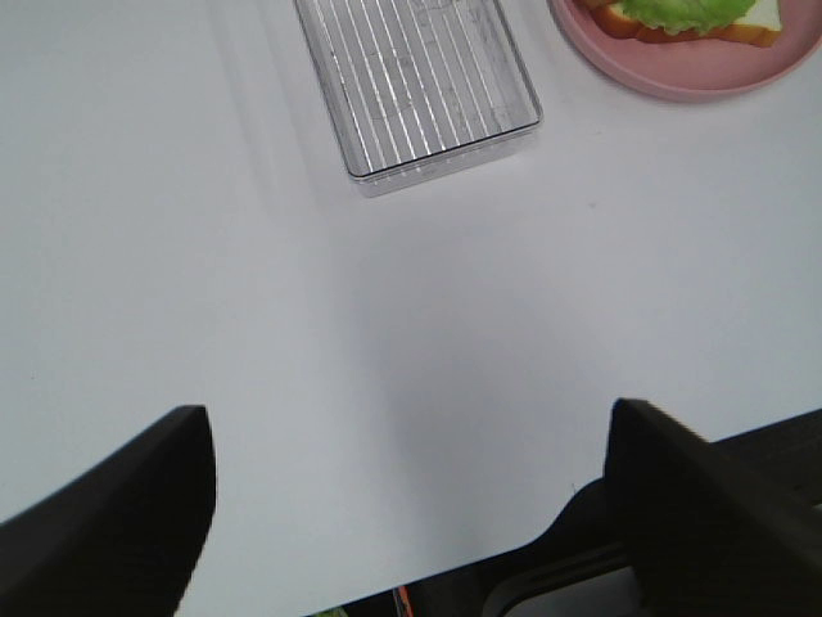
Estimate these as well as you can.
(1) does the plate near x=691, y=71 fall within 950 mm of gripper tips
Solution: yes
